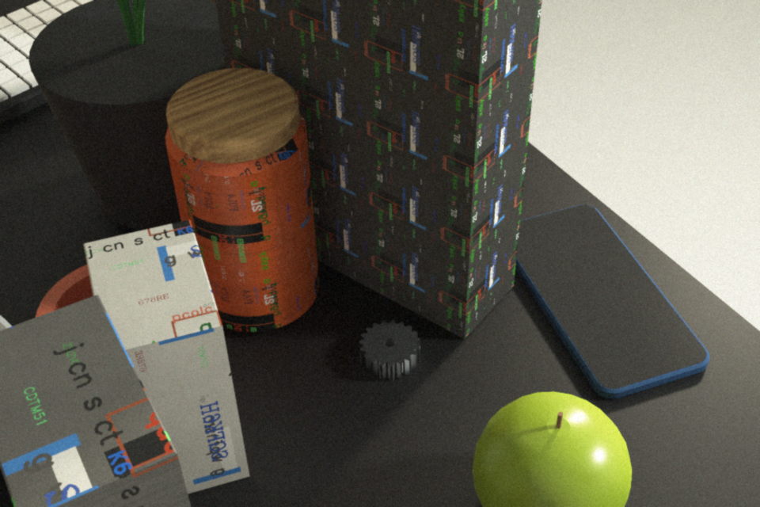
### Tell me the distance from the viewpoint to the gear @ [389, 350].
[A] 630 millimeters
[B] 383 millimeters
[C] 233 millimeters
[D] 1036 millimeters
A

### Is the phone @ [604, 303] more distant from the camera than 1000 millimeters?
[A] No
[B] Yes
A

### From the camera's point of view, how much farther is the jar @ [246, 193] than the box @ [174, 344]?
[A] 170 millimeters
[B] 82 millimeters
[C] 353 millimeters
B

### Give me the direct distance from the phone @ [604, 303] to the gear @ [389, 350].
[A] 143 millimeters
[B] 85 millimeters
A

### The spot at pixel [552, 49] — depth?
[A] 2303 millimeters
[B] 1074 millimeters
A

